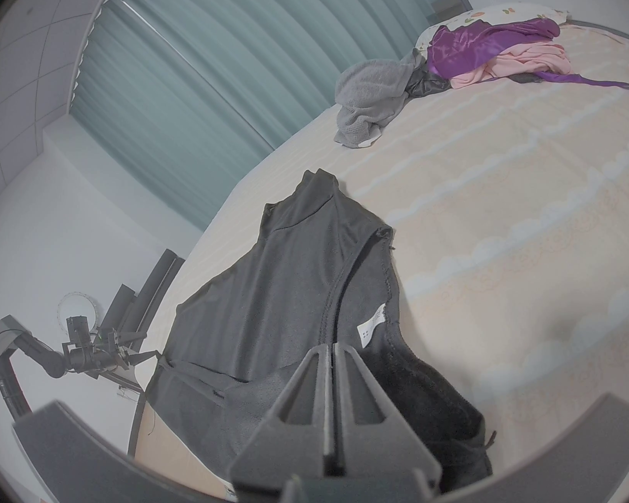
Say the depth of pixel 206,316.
33.4cm
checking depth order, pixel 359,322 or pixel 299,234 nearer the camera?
Pixel 359,322
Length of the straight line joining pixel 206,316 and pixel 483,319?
39.2cm
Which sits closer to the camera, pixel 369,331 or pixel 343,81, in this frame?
Pixel 369,331
